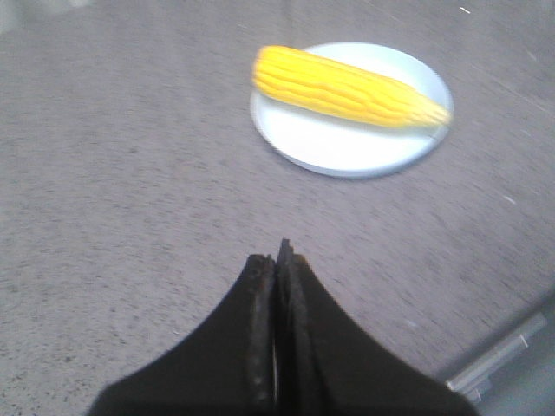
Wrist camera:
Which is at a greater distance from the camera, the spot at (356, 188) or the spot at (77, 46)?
spot at (77, 46)
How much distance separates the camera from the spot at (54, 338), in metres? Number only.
0.30
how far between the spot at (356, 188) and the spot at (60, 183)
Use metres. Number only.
0.27
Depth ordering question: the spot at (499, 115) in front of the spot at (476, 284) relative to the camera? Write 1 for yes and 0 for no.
0
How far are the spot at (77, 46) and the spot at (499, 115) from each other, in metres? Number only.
0.51
